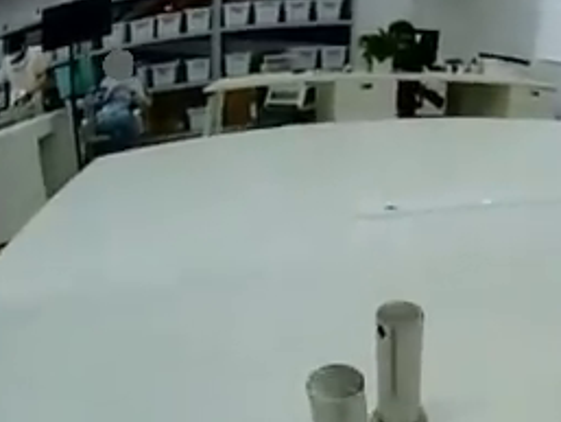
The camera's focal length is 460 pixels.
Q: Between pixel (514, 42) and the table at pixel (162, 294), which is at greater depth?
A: pixel (514, 42)
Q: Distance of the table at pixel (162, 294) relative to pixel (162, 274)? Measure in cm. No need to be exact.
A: 3 centimeters
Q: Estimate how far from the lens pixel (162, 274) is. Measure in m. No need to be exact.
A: 0.40 meters
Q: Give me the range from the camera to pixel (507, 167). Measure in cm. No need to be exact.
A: 62 centimeters
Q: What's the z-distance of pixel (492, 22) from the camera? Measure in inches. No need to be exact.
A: 174 inches
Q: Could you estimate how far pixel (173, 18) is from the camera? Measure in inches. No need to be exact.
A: 194 inches
